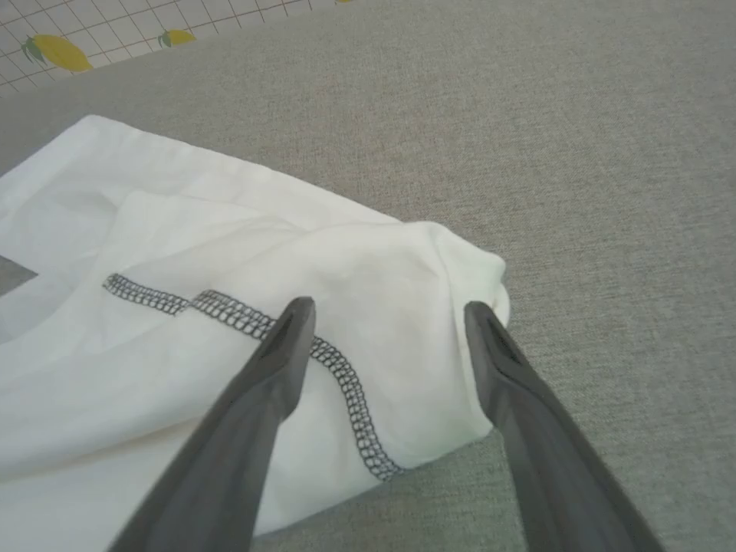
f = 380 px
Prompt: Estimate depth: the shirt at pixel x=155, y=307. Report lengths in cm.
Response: 13.6cm

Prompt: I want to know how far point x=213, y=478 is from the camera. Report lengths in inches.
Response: 2.4in

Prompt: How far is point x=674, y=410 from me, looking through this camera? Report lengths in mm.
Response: 117mm

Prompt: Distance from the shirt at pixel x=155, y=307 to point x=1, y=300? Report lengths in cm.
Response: 10.9cm

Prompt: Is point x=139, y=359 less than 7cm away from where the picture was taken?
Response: no

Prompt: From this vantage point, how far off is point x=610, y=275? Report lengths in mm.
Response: 139mm

